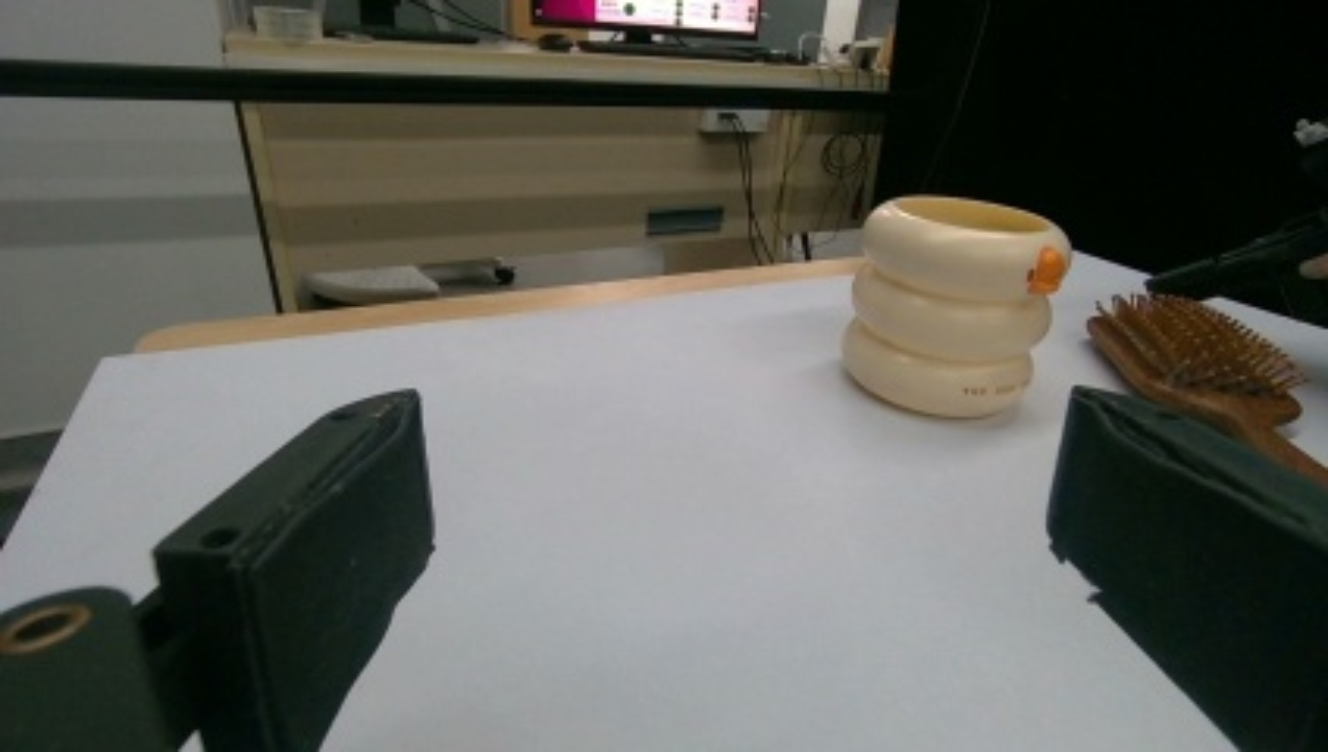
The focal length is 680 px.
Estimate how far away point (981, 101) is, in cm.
129.2
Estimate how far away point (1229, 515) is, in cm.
6.5
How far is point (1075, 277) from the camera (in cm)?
60.5
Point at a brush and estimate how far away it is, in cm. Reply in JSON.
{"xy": [1191, 358], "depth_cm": 38.2}
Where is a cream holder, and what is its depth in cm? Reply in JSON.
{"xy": [966, 271], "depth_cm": 32.0}
